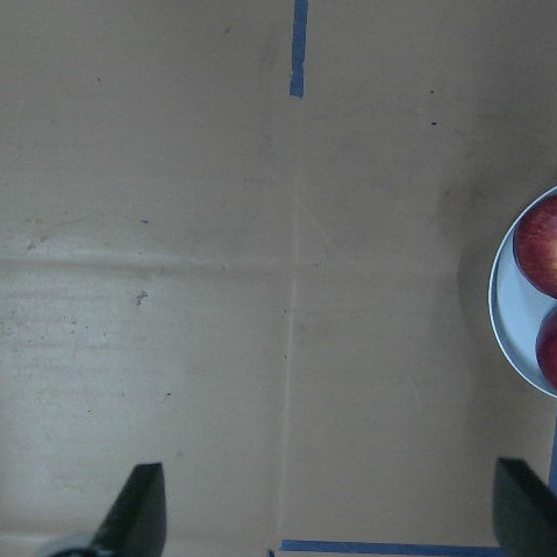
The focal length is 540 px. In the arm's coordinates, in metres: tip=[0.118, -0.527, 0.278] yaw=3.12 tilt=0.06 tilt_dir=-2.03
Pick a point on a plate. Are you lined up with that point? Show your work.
Plate: pixel (520, 307)
Spot straight below the gripper: (295, 334)
Error right in the picture ≈ 0.178 m
Error up in the picture ≈ 0.018 m
Picture right, in the arm's axes = (cos(yaw), sin(yaw)) = (cos(3.12), sin(3.12)) = (-1.000, 0.022)
Picture up, in the arm's axes = (-sin(yaw), cos(yaw)) = (-0.022, -1.000)
Move = error right · picture right + error up · picture up = 0.178 · (-1.000, 0.022) + 0.018 · (-0.022, -1.000) = (-0.178, -0.014) m
Goal = tip + move = (0.118, -0.527) + (-0.178, -0.014) = (-0.060, -0.541) m
Length of the move = √((-0.178)² + (-0.014)²) = 0.179 m
Lined up (within 0.02 m)? 0.179 ≥ 0.02, so no
